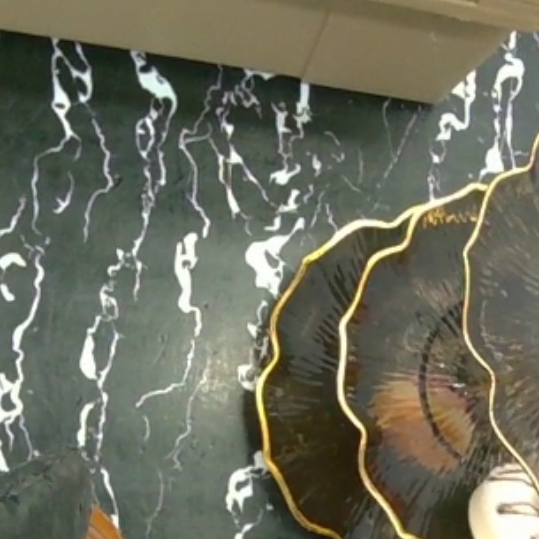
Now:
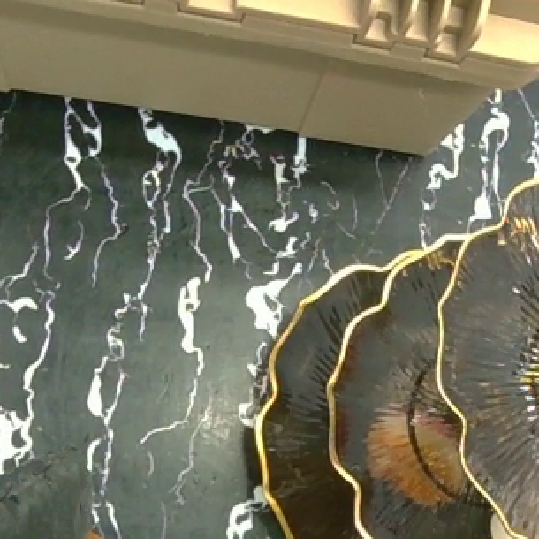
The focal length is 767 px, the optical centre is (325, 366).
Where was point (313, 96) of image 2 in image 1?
[318, 37]
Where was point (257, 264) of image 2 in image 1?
[257, 218]
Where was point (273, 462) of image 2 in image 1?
[274, 427]
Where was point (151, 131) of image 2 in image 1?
[144, 76]
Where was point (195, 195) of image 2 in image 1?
[191, 145]
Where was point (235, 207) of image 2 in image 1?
[235, 158]
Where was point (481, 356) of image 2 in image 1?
[504, 312]
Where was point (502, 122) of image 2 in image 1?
[516, 69]
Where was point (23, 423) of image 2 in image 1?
[13, 386]
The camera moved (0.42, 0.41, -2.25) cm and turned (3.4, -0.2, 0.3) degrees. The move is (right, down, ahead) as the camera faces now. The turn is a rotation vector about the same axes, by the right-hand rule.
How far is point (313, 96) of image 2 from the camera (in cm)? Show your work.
In image 1: (318, 37)
Lens distortion: small
Corrected for the turn = (318, 37) rotated by (-3.4, 0.2, -0.3) degrees = (319, 90)
Disparity in x = 319 - 313 = 6 px, too small to triangulate
Depth by eye ≈ 49.6 cm
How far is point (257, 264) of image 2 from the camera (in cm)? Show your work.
In image 1: (257, 218)
Lens distortion: small
Corrected for the turn = (257, 218) rotated by (-3.4, 0.2, -0.3) degrees = (260, 265)
Disparity in x = 260 - 257 = 3 px, too small to triangulate
Depth by eye ≈ 54.3 cm
